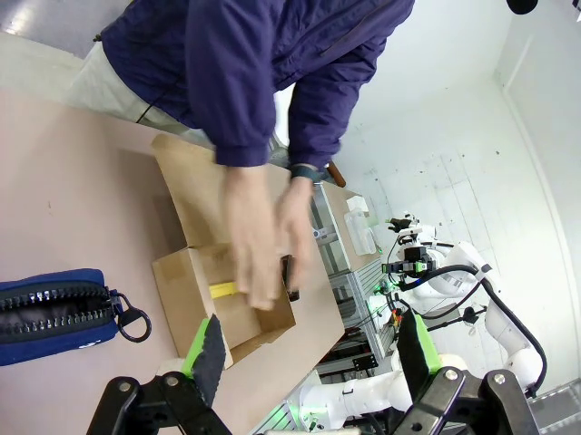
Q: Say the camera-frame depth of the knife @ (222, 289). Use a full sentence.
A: The knife @ (222, 289) has a depth from the camera of 59.4 centimeters.
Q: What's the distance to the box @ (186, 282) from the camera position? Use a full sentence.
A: The box @ (186, 282) sits 44.7 centimeters from the camera.
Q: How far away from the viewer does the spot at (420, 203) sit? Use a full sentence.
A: The image puts the spot at (420, 203) at a depth of 318.4 centimeters.
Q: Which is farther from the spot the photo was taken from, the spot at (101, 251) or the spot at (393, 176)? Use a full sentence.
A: Comparing how far the spot at (101, 251) and the spot at (393, 176) are from the camera, the farther is the spot at (393, 176).
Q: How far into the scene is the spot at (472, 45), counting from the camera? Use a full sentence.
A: Seen from the camera, the spot at (472, 45) lies at a depth of 225.1 centimeters.
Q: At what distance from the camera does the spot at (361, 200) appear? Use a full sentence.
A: The estimated depth of the spot at (361, 200) from the camera is 243.8 centimeters.
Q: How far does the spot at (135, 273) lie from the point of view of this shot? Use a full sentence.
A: The camera is separated from the spot at (135, 273) by 44.6 centimeters.
